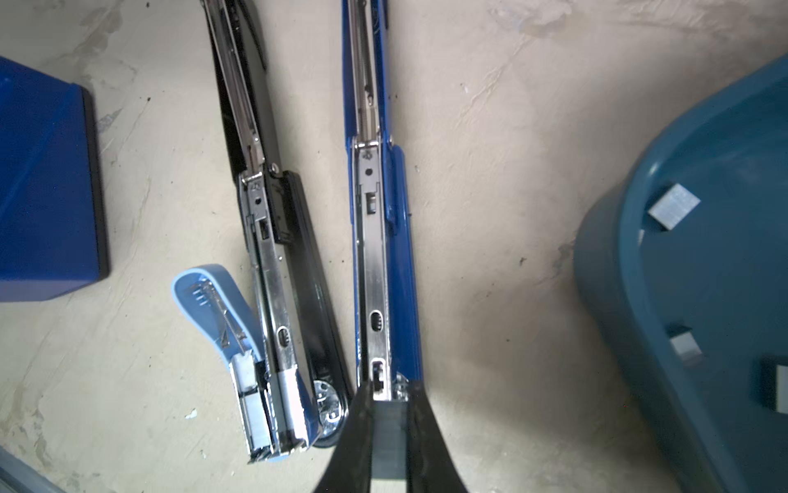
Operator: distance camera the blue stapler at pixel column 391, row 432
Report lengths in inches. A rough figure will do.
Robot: 3 inches
